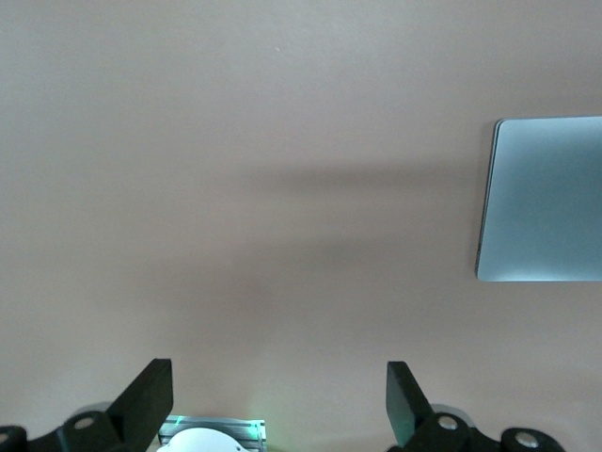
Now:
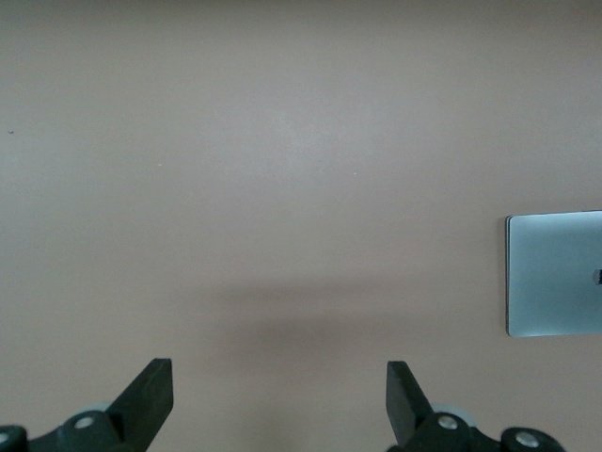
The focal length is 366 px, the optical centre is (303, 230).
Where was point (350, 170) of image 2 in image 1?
[269, 42]
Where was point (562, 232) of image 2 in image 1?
[576, 143]
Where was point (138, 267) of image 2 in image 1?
[3, 179]
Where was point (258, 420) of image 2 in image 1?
[175, 354]
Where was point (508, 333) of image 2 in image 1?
[476, 277]
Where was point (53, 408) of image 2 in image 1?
out of view
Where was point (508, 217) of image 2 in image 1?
[498, 122]
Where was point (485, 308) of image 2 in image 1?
[451, 243]
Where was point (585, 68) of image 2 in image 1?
out of view
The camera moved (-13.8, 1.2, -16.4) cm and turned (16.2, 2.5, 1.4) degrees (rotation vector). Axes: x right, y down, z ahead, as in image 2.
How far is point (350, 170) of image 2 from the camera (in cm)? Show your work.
In image 1: (269, 42)
Lens distortion: small
Without the rotation = (269, 42) rotated by (-16.2, -2.5, -1.4) degrees = (254, 159)
Parallax in x = 254 - 350 = -96 px
Pixels from centre = 254 - 303 = -49 px
Depth = (focal length × move right - pixels from centre × move ahead) / parallax = (366 × (-13.8) - (-49) × (-16.4)) / (-96) = (-5050.8 - 803.6) / (-96) = -5854.4 / (-96) = 61.0 cm
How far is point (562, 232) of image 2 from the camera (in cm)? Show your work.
In image 1: (576, 143)
Lens distortion: small
Without the rotation = (576, 143) rotated by (-16.2, -2.5, -1.4) degrees = (544, 243)
Parallax in x = 544 - 562 = -18 px
Pixels from centre = 544 - 303 = 241 px
Depth = (focal length × move right - pixels from centre × move ahead) / parallax = (366 × (-13.8) - 241 × (-16.4)) / (-18) = (-5050.8 - (-3952.4)) / (-18) = -1098.4 / (-18) = 61.0 cm
